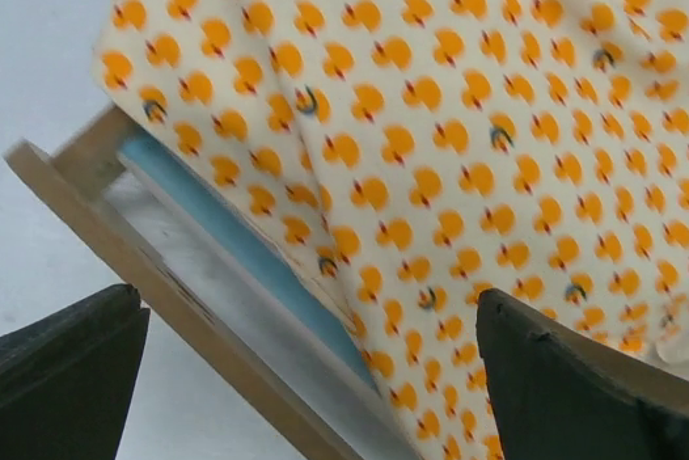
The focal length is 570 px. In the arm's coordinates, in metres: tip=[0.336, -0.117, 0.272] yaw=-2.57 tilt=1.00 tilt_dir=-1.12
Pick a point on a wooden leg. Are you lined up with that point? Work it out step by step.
Wooden leg: pixel (262, 389)
Going straight down, the gripper lands at: (260, 292)
Gap right in the image ≈ -0.003 m
Gap up in the image ≈ -0.043 m
Image right, in the arm's axes = (cos(yaw), sin(yaw)) = (cos(-2.57), sin(-2.57)) = (-0.841, -0.541)
Image up, in the arm's axes = (-sin(yaw), cos(yaw)) = (0.541, -0.841)
Move = gap right · image right + gap up · image up = -0.003 · (-0.841, -0.541) + (-0.043) · (0.541, -0.841) = (-0.021, 0.038) m
New position = tip + move = (0.336, -0.117) + (-0.021, 0.038) = (0.315, -0.079) m
Length of the move = √((-0.021)² + 0.038²) = 0.043 m
Lined up (within 0.02 m)? 0.043 ≥ 0.02, so no
